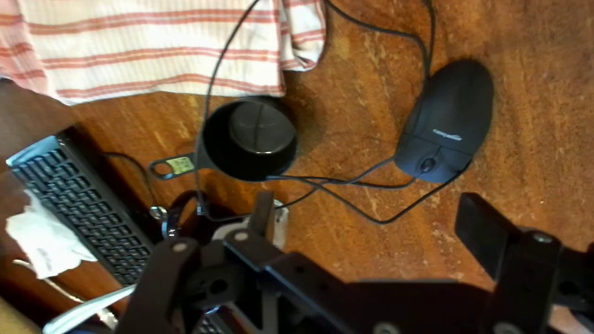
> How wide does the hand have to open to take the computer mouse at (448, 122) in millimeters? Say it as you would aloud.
sixty millimetres
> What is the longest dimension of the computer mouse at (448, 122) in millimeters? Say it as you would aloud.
one hundred two millimetres
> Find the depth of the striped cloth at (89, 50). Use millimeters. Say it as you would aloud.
two hundred ninety millimetres
